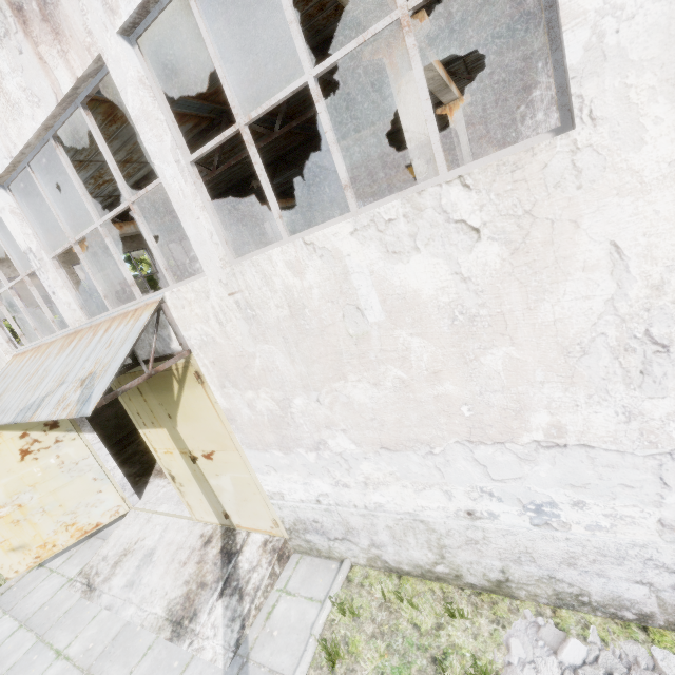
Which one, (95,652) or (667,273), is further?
(95,652)

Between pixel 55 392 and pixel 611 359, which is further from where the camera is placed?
pixel 55 392

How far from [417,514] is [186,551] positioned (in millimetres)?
5484

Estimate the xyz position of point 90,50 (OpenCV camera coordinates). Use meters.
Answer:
(-2.80, -3.25, 3.82)

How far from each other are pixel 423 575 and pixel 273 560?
2.71 meters

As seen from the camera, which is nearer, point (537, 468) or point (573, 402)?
point (573, 402)

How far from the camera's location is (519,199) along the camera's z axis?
8.95ft

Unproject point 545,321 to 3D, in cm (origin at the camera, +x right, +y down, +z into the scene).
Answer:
(186, -15, 302)

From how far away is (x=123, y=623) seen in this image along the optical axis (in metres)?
6.45

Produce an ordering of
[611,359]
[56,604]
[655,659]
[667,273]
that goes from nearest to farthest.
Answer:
[667,273] < [611,359] < [655,659] < [56,604]

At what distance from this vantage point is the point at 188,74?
329 inches

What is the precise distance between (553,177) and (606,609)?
4956mm

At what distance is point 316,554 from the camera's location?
20.5 ft

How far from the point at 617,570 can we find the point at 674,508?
3.58ft

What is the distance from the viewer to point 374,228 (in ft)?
10.9

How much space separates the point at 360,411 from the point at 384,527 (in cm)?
212

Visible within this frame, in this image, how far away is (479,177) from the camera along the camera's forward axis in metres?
2.78

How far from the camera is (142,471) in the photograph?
1118 centimetres

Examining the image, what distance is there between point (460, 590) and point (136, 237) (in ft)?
63.2

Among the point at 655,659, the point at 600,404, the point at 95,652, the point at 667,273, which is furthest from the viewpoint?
the point at 95,652

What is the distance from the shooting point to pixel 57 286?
6238mm

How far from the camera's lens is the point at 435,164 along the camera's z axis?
6.63 m

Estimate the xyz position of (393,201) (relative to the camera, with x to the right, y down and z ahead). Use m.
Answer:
(0.52, -1.26, 3.14)
